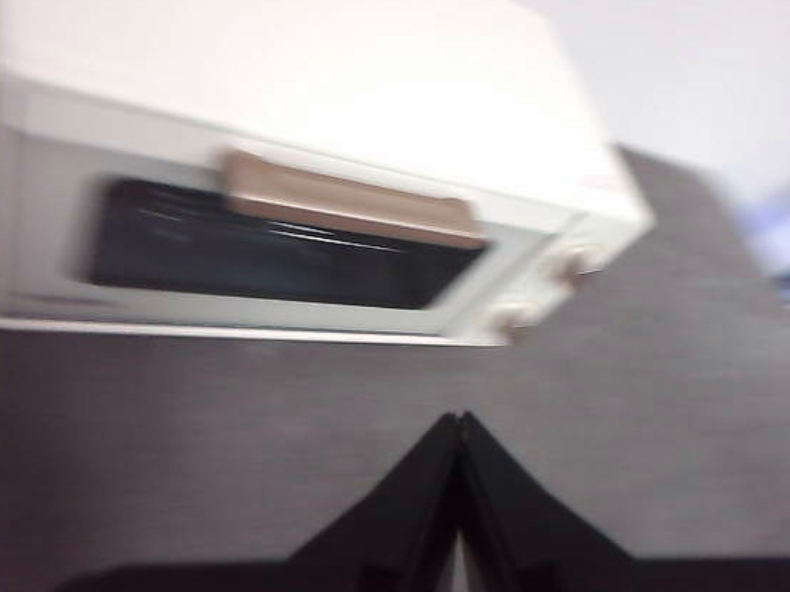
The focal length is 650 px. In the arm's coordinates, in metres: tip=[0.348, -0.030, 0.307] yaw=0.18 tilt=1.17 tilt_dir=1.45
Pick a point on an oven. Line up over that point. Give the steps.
Oven: at (318, 172)
Spot straight below the gripper: below the image
Gap right in the image ≈ -0.011 m
Gap up in the image ≈ 0.178 m
Image right, in the arm's axes = (cos(yaw), sin(yaw)) = (cos(0.18), sin(0.18)) = (0.984, 0.179)
Image up, in the arm's axes = (-sin(yaw), cos(yaw)) = (-0.179, 0.984)
Move = gap right × image right + gap up × image up = -0.011 × (0.984, 0.179) + 0.178 × (-0.179, 0.984) = (-0.043, 0.173) m
Target = tip + move = (0.348, -0.030) + (-0.043, 0.173) = (0.305, 0.143) m
Length of the move = √((-0.043)² + 0.173²) = 0.178 m
Lined up already (within 0.02 m)? 0.178 ≥ 0.02, so no
